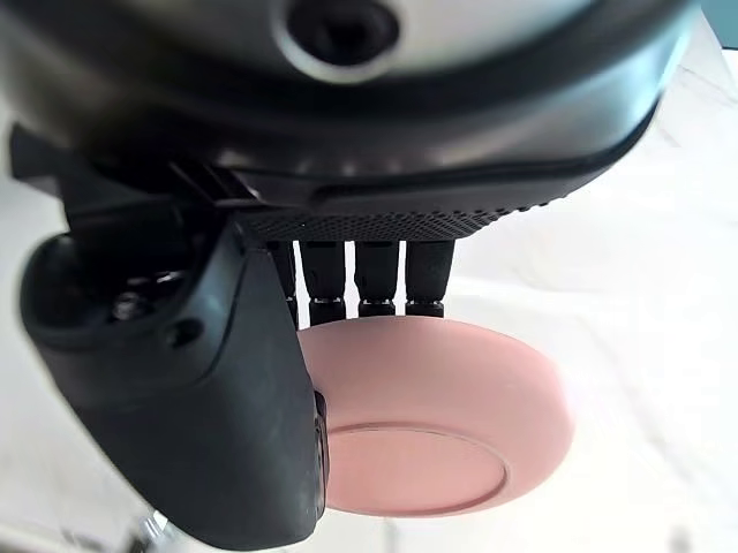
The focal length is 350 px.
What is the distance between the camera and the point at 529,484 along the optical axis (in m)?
0.150

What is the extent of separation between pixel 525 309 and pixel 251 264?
492mm

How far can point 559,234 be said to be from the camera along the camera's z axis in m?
0.533

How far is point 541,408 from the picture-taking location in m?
0.127

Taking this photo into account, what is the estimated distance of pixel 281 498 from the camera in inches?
3.25

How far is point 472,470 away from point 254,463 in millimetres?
119

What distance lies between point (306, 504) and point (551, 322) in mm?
476

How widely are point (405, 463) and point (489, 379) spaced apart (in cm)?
6.8

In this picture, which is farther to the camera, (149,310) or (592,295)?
(592,295)

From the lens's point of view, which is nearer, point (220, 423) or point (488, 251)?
point (220, 423)

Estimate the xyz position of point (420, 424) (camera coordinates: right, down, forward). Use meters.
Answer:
(0.019, 0.049, 0.125)

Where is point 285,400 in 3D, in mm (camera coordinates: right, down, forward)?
(-18, 24, 76)

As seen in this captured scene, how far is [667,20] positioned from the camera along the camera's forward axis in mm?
44

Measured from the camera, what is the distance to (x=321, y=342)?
0.125 metres

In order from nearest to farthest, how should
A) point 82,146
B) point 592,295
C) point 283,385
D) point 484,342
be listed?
point 82,146, point 283,385, point 484,342, point 592,295

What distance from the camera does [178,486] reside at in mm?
68

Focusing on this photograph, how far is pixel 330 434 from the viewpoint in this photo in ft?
0.444

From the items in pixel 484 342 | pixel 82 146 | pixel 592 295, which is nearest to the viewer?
pixel 82 146

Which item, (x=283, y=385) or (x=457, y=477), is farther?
(x=457, y=477)

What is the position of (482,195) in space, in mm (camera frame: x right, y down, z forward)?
(21, -17, 63)

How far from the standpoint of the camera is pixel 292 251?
0.394 feet

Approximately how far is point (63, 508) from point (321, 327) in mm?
607

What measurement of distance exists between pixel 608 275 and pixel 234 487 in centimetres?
57.8
